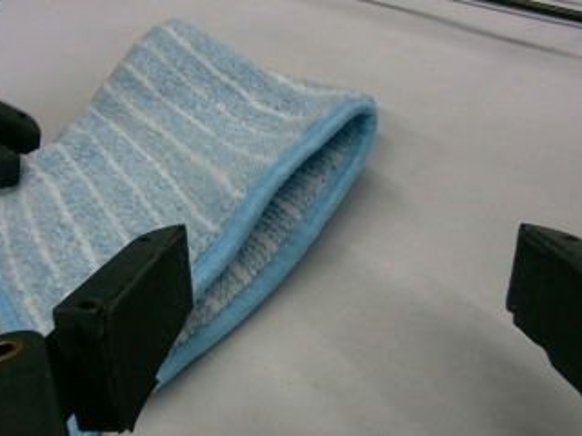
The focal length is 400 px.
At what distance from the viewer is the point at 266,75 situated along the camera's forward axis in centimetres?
17.5

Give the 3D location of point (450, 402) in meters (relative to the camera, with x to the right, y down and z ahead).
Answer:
(0.045, 0.053, 0.110)

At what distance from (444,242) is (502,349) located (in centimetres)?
4.0

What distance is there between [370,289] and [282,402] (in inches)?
1.82

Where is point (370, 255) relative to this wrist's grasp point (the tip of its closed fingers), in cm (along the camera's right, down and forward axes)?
(1.4, 0.7, 3.2)

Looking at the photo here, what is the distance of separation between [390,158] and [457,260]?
0.180 feet

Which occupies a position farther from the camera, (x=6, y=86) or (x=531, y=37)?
(x=6, y=86)

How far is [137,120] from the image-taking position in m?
0.191

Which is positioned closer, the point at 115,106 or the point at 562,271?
the point at 562,271

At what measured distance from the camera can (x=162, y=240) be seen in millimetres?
87

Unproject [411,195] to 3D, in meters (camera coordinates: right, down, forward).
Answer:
(0.048, -0.009, 0.154)

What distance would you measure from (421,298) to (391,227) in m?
0.030

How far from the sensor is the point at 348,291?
0.453 feet

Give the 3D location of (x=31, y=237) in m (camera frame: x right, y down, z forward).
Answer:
(-0.104, 0.008, 0.165)

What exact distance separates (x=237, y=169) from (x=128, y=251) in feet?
0.239

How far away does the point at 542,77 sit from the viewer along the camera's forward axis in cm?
17.0

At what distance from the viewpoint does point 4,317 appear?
0.148m

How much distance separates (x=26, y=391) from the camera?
53mm

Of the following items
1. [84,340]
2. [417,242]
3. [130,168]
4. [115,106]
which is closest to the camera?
[84,340]

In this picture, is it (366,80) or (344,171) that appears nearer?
(344,171)

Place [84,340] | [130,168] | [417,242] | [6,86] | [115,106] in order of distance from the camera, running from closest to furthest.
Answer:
[84,340] → [417,242] → [130,168] → [115,106] → [6,86]

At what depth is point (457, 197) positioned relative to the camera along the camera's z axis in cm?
14.7

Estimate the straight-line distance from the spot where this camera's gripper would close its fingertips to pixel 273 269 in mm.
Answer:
39

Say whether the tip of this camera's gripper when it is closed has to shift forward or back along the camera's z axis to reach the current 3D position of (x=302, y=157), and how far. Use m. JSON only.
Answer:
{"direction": "forward", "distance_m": 0.021}

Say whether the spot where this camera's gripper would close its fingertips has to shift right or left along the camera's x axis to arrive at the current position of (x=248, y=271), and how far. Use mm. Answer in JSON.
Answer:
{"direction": "left", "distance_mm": 30}

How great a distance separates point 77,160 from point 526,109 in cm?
20.0

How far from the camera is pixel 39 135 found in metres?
0.194
